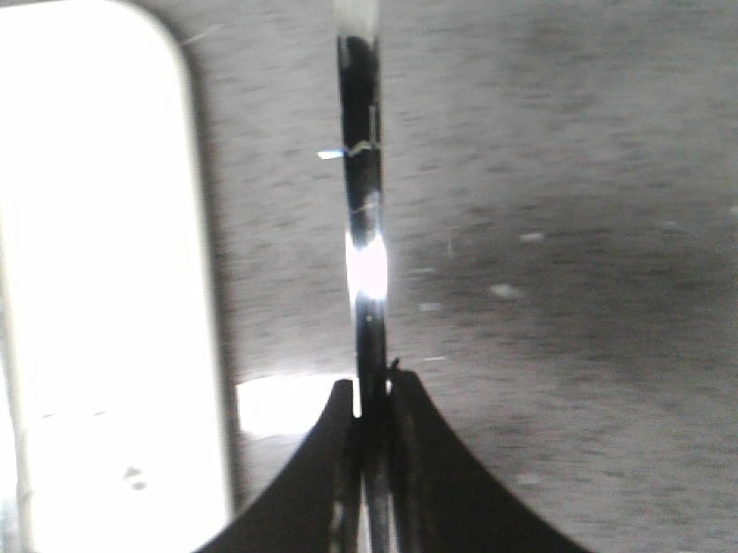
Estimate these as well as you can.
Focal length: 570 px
In camera coordinates, point 603,176 has a depth of 20.3 centimeters.
In camera coordinates, point 194,209 has a depth of 21.1 centimeters.
In camera coordinates, point 228,366 has a depth of 22.1 centimeters.
